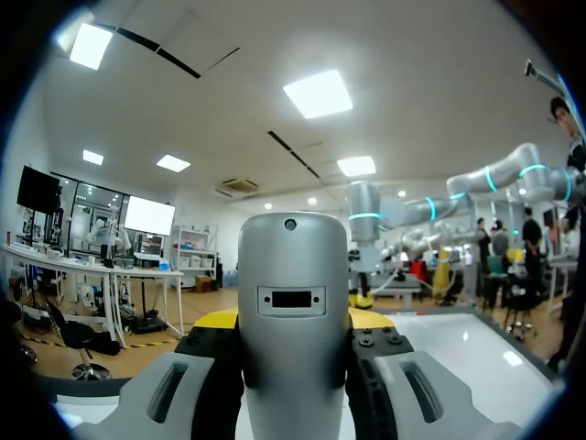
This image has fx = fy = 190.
Prompt: From where this photo was taken, how far away is pixel (461, 203)?
Response: 0.56 m

Prompt: how far is pixel (461, 203) from pixel (249, 106) in real life
Response: 2.31 m

Prompt: what is distance of pixel (249, 106) to the camera
Response: 1.97 m

Prompt: between pixel (363, 290) and pixel (215, 158) which is further from camera
Response: pixel (215, 158)

Prompt: what is distance of pixel (388, 192) to the camera
Response: 4.09 m

Prompt: Tell me the distance from the viewpoint to pixel (228, 149).
Response: 2.90 m

Prompt: distance pixel (228, 149) and pixel (388, 192)
Response: 3.49 m

Prompt: Check whether the distance from the camera to pixel (316, 147) is below 2 m. True or false?
Response: false

